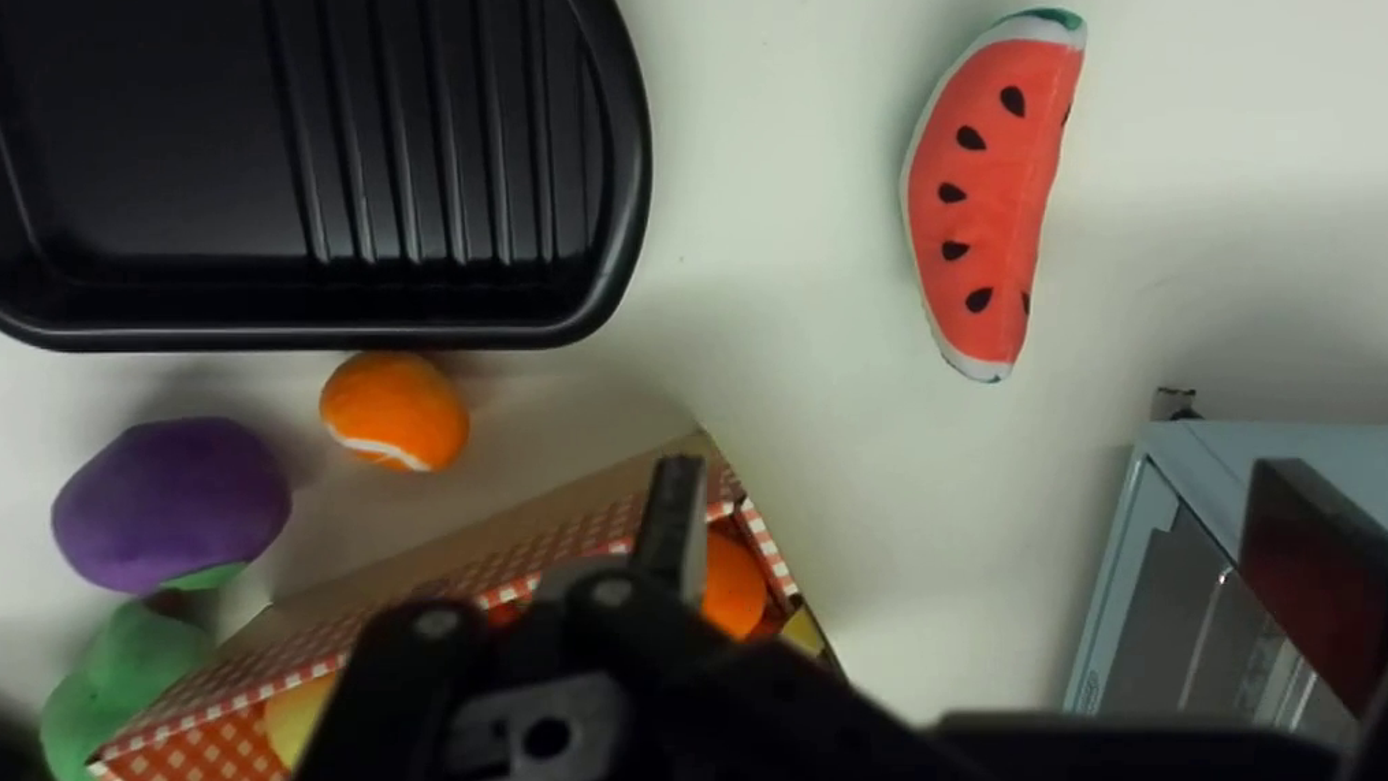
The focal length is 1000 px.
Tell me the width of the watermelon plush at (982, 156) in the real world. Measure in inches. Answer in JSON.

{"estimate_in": 2.1}

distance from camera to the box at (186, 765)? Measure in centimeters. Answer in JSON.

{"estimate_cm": 40.1}

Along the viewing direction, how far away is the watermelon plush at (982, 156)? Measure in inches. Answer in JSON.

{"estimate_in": 14.2}

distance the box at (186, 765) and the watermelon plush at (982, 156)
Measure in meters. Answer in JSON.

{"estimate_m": 0.391}

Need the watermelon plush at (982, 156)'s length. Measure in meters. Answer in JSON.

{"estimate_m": 0.126}

